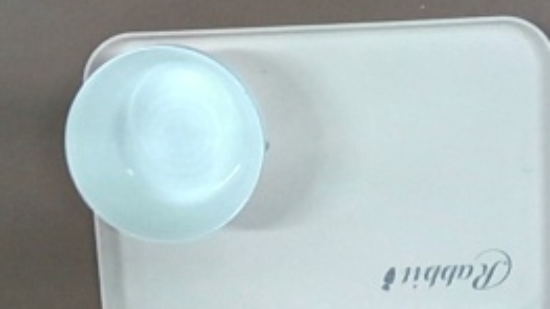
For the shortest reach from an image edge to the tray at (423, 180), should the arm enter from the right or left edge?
right
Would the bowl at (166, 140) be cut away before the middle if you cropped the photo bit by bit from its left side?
yes
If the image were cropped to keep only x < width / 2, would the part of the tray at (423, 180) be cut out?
yes
